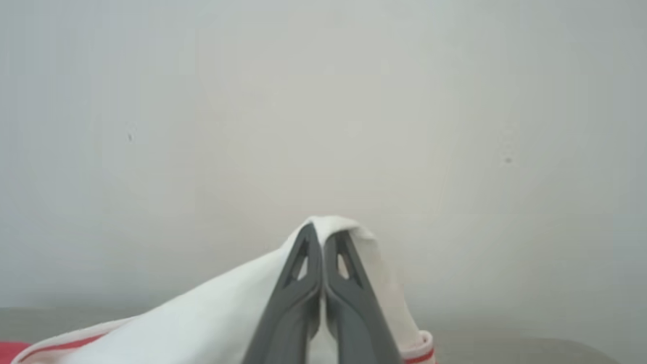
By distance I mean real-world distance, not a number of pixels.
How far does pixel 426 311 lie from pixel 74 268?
0.673 meters

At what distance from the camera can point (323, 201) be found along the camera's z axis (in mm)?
566

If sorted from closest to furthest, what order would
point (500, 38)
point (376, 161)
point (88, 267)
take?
point (500, 38), point (376, 161), point (88, 267)

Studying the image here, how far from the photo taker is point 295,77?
19.91 inches

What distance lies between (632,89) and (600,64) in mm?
57

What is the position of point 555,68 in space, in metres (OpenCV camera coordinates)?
(0.294, -0.143, 0.455)

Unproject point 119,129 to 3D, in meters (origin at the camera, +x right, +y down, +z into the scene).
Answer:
(-0.313, -0.080, 0.568)

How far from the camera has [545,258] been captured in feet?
1.799

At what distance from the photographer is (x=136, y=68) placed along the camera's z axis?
0.532 meters

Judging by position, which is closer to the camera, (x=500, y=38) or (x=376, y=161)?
(x=500, y=38)

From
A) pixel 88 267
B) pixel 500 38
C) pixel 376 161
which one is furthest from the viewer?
pixel 88 267

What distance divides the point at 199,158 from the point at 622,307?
742 mm

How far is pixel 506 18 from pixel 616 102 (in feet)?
0.605

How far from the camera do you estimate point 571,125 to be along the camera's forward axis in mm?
476

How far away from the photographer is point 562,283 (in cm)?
56.0

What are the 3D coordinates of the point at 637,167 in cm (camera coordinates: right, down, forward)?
(44.0, -2.1, 48.1)

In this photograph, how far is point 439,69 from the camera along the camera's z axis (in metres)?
0.476

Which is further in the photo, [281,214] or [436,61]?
[281,214]

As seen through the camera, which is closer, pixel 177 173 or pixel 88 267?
pixel 177 173

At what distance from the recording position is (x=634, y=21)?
1.387 ft

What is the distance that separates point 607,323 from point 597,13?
1.638ft

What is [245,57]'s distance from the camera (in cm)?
50.6

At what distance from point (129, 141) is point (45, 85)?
0.472 ft
